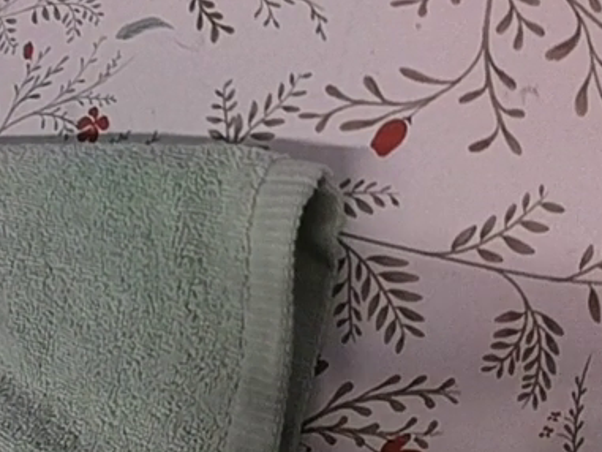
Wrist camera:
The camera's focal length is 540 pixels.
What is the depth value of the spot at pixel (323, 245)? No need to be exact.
13 centimeters

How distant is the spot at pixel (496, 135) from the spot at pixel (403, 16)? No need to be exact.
4 centimeters

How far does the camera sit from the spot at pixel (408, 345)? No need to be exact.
12 centimeters

